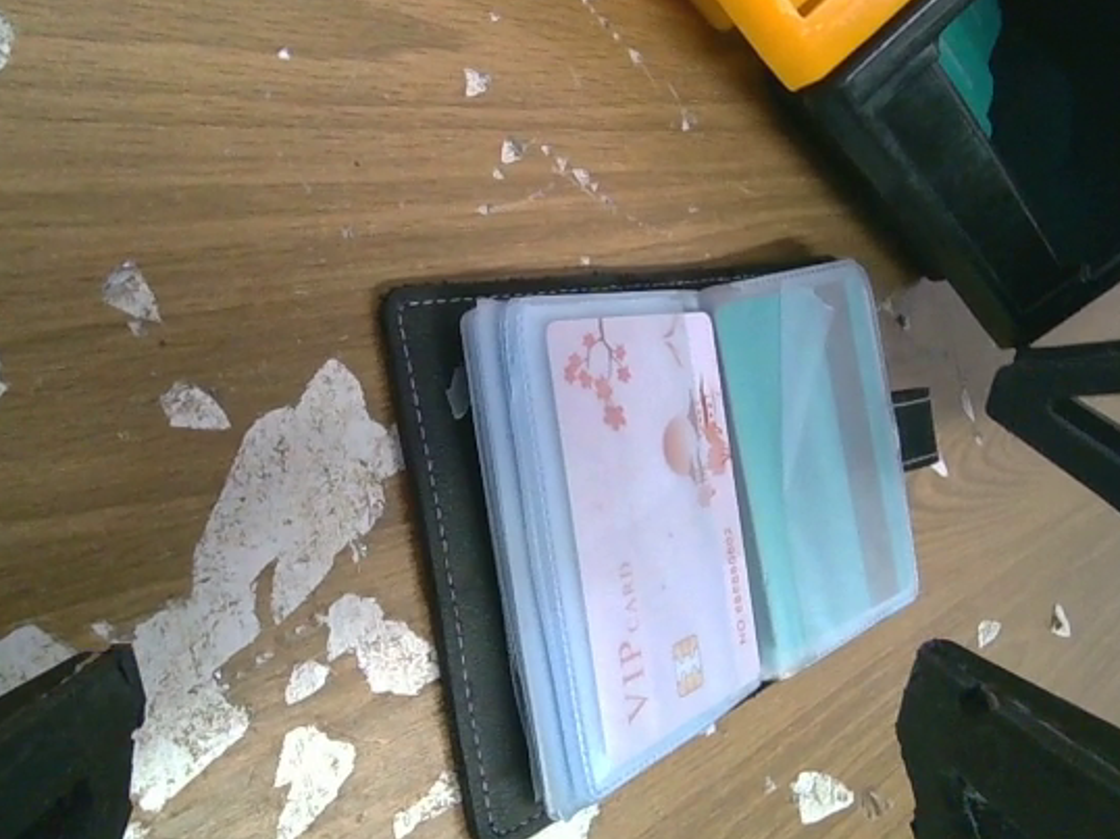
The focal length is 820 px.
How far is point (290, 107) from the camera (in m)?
0.140
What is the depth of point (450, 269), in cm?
15.7
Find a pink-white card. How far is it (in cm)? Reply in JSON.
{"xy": [642, 417], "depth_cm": 16.9}
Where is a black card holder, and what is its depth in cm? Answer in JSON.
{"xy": [423, 344], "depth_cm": 14.7}
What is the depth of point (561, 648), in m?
0.149
